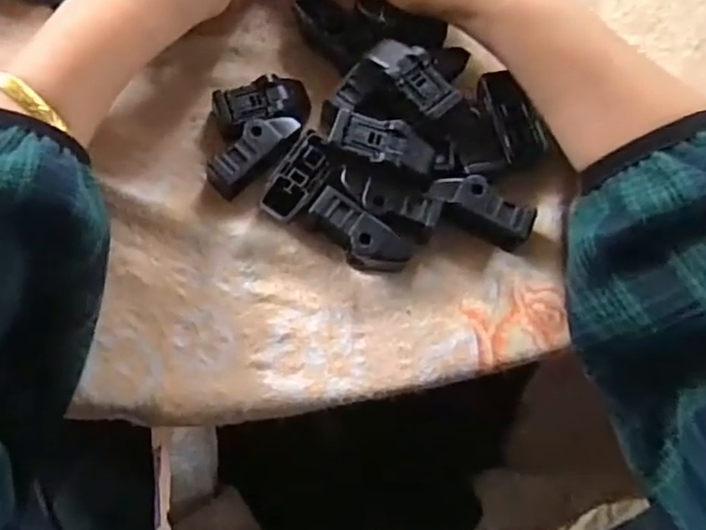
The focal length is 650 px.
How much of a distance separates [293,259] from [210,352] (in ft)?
0.182

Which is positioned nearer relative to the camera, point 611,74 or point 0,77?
point 0,77

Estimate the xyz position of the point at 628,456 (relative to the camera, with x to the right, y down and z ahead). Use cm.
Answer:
(12.1, 8.2, 33.8)

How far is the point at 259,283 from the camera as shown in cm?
30.1

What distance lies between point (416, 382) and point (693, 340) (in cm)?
11.0

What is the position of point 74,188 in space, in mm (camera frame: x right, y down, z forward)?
(-108, -29, 235)

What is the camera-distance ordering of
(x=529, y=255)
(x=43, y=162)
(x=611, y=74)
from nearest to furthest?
(x=43, y=162) < (x=611, y=74) < (x=529, y=255)

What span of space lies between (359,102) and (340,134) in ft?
0.102

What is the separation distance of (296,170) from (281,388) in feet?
0.317

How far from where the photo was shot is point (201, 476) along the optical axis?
1.706 feet

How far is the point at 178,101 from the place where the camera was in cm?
31.8

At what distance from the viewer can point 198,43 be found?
1.075 ft

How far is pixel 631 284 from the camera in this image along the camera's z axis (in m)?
0.292

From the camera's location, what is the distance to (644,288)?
291 millimetres

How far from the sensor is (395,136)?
11.52 inches

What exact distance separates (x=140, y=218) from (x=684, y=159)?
0.232 meters

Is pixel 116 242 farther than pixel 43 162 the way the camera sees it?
Yes

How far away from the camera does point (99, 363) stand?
0.925 feet

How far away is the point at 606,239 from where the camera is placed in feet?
0.952

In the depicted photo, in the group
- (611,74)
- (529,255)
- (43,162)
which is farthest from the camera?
(529,255)

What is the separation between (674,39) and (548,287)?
170 millimetres

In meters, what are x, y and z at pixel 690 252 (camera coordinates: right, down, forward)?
(0.130, -0.008, 0.282)
